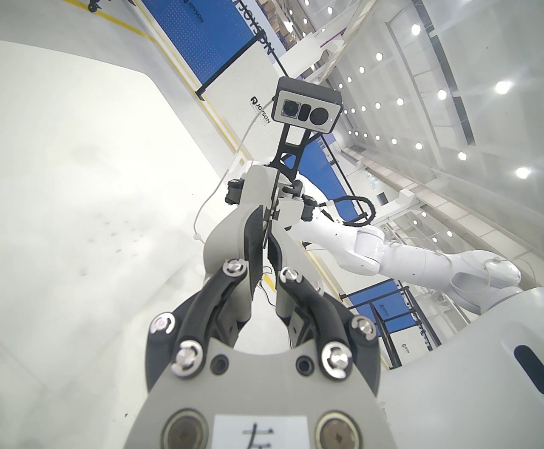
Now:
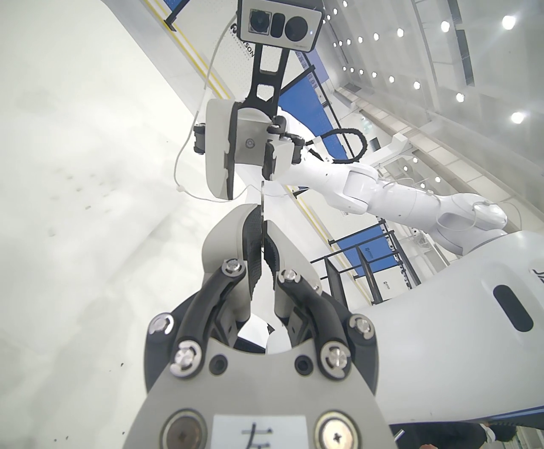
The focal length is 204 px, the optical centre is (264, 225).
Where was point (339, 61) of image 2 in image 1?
[345, 126]
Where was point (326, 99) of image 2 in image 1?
[333, 158]
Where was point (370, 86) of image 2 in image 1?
[375, 147]
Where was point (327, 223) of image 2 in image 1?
[338, 278]
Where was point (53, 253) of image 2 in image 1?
[81, 292]
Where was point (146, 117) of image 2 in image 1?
[177, 174]
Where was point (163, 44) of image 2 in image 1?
[193, 110]
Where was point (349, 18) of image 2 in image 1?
[352, 91]
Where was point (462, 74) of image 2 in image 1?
[462, 135]
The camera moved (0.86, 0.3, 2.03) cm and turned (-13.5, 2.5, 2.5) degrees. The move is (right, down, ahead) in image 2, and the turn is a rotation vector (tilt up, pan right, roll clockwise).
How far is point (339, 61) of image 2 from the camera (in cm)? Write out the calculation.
In image 1: (345, 126)
Lens distortion: too large to triangulate
Depth by eye ≈ 585.1 cm
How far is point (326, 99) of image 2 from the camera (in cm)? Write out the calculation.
In image 1: (333, 158)
Lens distortion: small
Without the rotation = (333, 158) rotated by (13.5, -2.5, -2.5) degrees = (326, 97)
Disparity in y = 97 - 99 = -2 px, too small to triangulate
Depth by eye ≈ 259.0 cm
